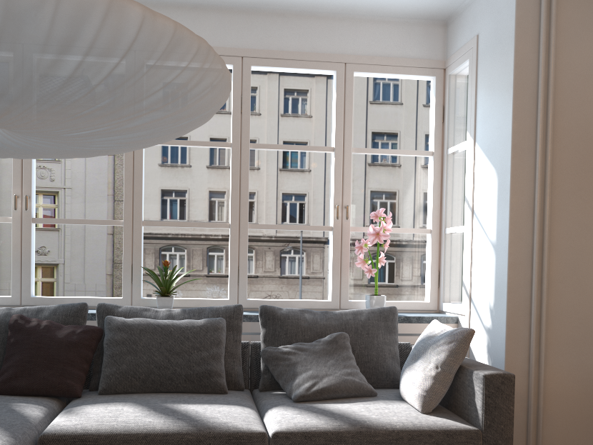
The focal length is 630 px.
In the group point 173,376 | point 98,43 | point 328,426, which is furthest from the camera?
point 173,376

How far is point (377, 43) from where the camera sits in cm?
440

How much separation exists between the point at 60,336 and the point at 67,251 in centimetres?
5813

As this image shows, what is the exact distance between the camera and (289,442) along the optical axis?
2.61 metres

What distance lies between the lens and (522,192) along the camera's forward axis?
347cm

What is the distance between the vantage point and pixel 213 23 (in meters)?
4.24

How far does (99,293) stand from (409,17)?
186 ft

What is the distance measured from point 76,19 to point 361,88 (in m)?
55.4

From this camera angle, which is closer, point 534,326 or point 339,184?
point 534,326

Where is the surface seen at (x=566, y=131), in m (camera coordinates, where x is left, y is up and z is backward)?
(-1.46, 0.48, -3.53)

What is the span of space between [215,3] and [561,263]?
8.69 feet

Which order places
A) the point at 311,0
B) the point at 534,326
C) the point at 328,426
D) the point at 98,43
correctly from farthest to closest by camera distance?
the point at 311,0 > the point at 534,326 > the point at 328,426 > the point at 98,43

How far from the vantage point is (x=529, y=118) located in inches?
138

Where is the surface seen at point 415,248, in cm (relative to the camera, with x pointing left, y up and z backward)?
(-992, -224, -5316)

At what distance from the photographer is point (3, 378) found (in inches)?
120

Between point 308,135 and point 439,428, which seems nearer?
point 439,428

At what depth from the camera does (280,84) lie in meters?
58.7

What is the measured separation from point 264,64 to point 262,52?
8 centimetres

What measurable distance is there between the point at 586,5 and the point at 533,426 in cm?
229

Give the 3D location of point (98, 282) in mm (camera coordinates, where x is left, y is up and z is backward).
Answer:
(18241, -5517, -57519)

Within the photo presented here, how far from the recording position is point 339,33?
14.3 feet

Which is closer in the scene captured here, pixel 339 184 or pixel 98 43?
pixel 98 43

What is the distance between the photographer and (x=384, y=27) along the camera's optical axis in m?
4.42
